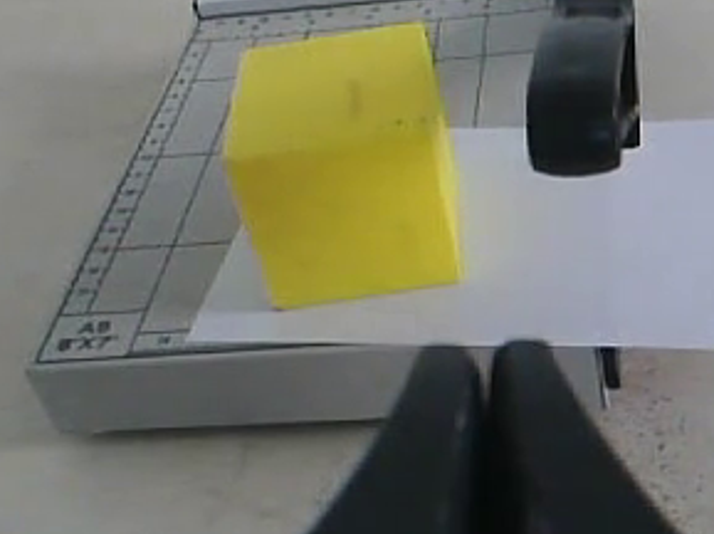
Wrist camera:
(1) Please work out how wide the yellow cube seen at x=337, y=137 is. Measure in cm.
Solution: roughly 6.4 cm
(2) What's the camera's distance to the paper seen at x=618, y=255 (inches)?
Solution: It's roughly 14.8 in from the lens.
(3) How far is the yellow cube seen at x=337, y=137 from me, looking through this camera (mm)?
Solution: Close to 346 mm.
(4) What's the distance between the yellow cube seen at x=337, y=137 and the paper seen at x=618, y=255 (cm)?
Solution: roughly 9.6 cm
